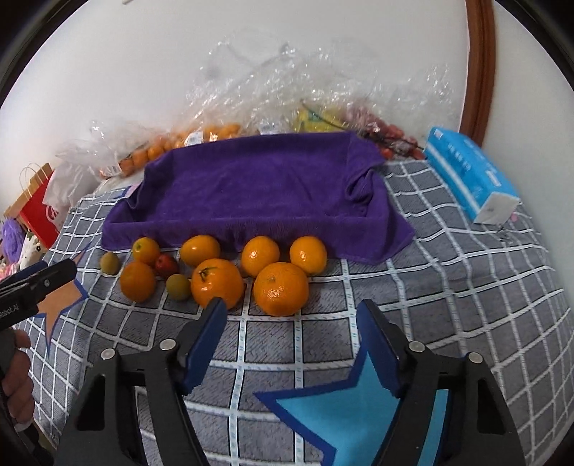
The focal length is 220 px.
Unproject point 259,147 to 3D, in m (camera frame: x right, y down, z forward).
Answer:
(-0.051, -0.156, 0.331)

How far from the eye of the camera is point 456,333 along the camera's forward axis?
12.6 cm

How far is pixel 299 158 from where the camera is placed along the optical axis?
1.050 feet

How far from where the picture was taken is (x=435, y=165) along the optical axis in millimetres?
268

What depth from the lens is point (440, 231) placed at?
0.199 metres

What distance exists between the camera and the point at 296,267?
167 millimetres

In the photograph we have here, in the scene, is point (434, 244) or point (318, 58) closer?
point (434, 244)

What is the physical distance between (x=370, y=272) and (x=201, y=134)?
1.299 feet

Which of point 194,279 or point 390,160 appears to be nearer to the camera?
point 194,279

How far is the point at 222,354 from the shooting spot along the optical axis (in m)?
0.147

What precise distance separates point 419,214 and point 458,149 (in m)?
0.119

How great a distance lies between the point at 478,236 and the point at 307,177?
233 millimetres

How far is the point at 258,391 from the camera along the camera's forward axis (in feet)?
0.409

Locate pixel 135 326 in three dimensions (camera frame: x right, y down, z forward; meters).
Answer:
(-0.147, 0.078, 0.160)

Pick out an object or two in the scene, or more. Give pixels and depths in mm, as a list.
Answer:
- blue tissue pack (470, 172): 196 mm
- small red fruit (166, 265): 191 mm
- purple towel-lined tray (251, 186): 281 mm
- blue star (341, 412): 110 mm

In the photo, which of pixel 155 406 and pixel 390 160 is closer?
pixel 155 406

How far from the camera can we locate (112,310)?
16.9 cm

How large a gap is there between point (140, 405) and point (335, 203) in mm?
275
